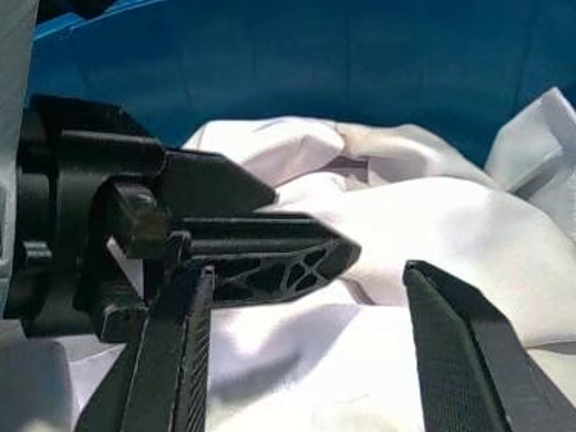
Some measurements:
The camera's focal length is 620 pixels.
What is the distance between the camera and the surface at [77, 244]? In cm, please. I'd say 14.2 centimeters.
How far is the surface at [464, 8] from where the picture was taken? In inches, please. The depth is 11.2 inches.
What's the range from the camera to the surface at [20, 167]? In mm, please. The surface at [20, 167] sits about 135 millimeters away.
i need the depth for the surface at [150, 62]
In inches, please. Somewhere near 11.9 inches.
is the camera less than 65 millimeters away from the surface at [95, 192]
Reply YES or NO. NO
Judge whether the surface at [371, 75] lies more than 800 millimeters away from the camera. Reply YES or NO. NO
